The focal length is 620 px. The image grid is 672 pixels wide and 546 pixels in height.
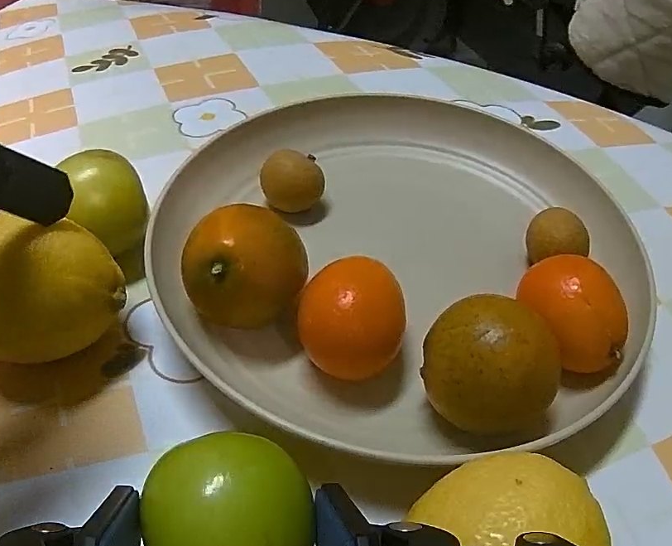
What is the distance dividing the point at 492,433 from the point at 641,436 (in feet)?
0.234

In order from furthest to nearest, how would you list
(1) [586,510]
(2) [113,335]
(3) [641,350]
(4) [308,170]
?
(4) [308,170]
(2) [113,335]
(3) [641,350]
(1) [586,510]

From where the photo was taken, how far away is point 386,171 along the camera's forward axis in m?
0.291

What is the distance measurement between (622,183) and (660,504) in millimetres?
187

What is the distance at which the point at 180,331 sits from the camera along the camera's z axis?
197 millimetres

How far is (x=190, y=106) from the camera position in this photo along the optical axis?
1.137 ft

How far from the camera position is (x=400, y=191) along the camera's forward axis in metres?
0.282

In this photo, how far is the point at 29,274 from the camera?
18.0 centimetres

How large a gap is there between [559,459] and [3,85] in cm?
40.8

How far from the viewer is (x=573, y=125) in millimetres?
355

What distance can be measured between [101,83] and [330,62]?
0.150 m

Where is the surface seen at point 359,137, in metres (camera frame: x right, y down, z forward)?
(0.013, -0.067, 0.300)

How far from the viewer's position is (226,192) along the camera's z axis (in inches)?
10.56

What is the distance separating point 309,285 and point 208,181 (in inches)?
3.45

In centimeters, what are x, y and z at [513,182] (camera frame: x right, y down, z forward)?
(8.5, -4.4, 28.5)

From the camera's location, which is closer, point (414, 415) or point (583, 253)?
point (414, 415)

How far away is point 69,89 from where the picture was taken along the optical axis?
0.366m

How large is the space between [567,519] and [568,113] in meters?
0.301

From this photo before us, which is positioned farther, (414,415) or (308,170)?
(308,170)

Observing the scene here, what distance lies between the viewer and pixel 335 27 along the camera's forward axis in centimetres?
133.0

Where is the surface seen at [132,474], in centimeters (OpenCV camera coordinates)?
(-6.5, 6.5, 18.5)

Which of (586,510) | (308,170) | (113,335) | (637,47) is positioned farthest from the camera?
(637,47)

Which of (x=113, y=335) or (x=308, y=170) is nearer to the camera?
(x=113, y=335)
